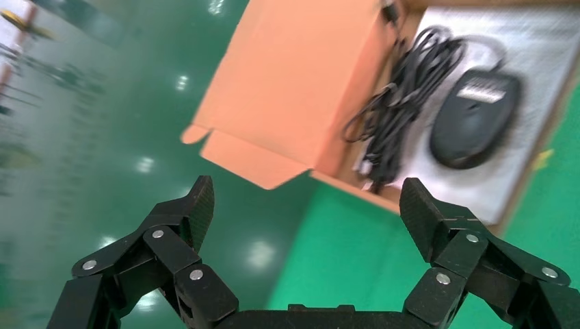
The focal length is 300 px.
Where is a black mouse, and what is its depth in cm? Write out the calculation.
Position in the image: (476, 113)
Edge pixels: (448, 166), (498, 72)
Size in pixels = √((498 - 448)² + (166 - 72)²) = 106 px
True size ≈ 8.6 cm
Depth = focal length × true size / size in pixels = 300 × 8.6 / 106 = 24.3 cm
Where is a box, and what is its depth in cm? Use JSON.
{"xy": [303, 71], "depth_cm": 33.0}
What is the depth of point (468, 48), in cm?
28.0
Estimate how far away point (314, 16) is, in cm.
33.9
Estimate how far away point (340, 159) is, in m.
0.33
